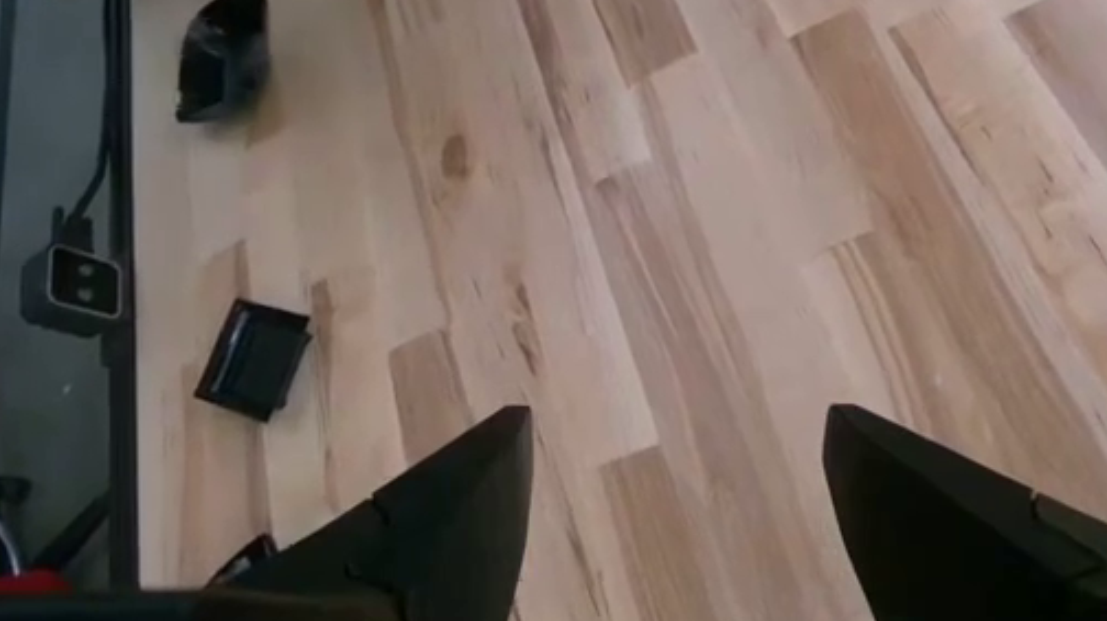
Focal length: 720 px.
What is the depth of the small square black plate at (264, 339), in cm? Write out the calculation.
True size ≈ 6.1 cm
Edge pixels: (235, 410), (276, 308)
Size in pixels = √((276 - 235)² + (410 - 308)²) = 110 px
Distance = focal length · true size / size in pixels = 720 · 6.1 / 110 = 39.9 cm
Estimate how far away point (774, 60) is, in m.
0.37
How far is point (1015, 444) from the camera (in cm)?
28.0
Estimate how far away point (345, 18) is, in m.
0.49
